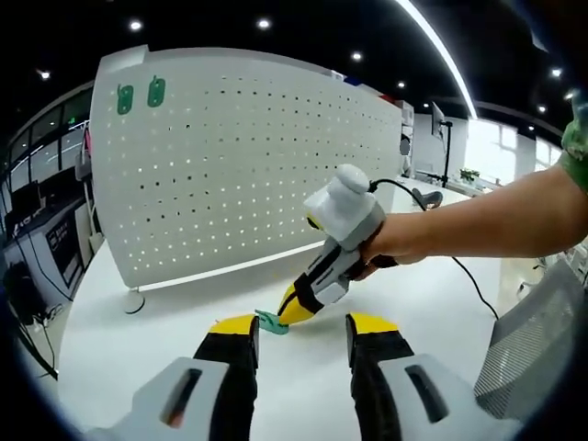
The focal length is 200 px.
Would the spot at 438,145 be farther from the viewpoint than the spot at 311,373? Yep.
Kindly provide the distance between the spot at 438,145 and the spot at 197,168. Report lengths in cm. 550.3 cm.
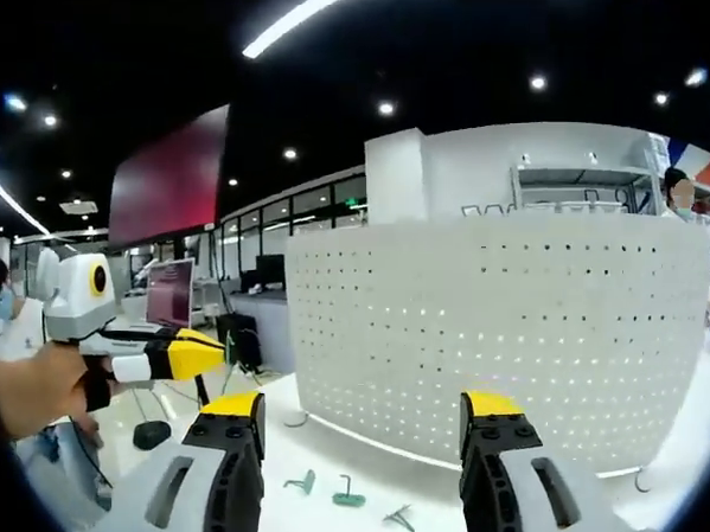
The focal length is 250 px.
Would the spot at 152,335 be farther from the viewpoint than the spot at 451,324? Nope.
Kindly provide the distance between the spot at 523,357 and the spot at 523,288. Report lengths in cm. 8.1 cm.
